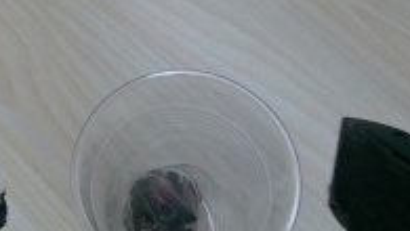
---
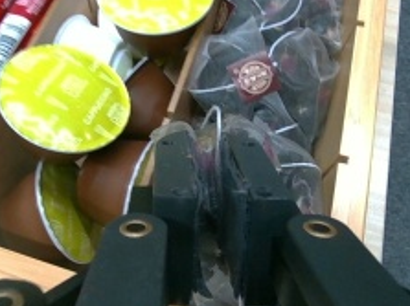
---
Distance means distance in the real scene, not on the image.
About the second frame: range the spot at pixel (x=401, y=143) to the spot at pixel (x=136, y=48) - 920 millimetres
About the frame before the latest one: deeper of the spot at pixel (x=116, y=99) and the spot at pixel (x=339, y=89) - the spot at pixel (x=339, y=89)
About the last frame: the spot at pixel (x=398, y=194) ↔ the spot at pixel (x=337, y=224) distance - 931 millimetres
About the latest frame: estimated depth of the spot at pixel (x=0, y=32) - 172 millimetres
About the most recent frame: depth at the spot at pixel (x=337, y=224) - 76 millimetres
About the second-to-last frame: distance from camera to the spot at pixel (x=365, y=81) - 272 millimetres
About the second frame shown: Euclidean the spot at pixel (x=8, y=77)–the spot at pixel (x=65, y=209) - 61 millimetres
